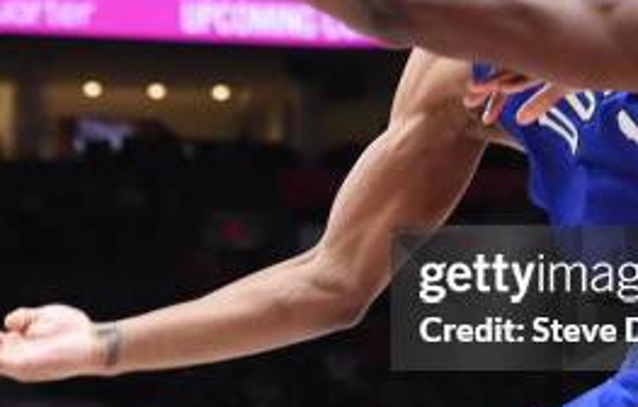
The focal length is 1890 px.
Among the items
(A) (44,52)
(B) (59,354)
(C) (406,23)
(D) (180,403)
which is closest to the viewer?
(C) (406,23)

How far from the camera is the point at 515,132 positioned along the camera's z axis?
157 inches

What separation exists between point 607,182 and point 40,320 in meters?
1.18

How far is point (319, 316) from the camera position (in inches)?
162

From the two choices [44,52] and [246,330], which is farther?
[44,52]

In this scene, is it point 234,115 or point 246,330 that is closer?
point 246,330

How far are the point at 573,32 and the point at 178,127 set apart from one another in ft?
79.6

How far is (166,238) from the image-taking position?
68.4 ft

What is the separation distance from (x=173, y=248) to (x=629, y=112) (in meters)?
17.3

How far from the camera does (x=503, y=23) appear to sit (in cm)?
222

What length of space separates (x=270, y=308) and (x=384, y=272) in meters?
0.28

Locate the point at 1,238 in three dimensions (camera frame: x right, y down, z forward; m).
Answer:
(-3.43, 0.38, 20.33)

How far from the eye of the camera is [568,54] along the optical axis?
2.26 metres

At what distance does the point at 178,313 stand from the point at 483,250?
52.6ft

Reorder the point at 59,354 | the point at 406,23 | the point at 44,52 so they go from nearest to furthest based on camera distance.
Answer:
the point at 406,23 < the point at 59,354 < the point at 44,52

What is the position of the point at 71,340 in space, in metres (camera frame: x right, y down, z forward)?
(-0.50, 0.28, 3.79)

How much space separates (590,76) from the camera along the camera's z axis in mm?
2282

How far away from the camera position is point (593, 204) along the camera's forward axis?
3.85 metres

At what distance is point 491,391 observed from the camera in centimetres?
1953

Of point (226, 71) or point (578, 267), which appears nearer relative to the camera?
point (578, 267)

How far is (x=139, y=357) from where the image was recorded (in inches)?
154

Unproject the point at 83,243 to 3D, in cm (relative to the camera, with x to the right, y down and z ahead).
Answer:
(-256, 44, 2055)

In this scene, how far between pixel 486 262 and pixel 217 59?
6.81 m
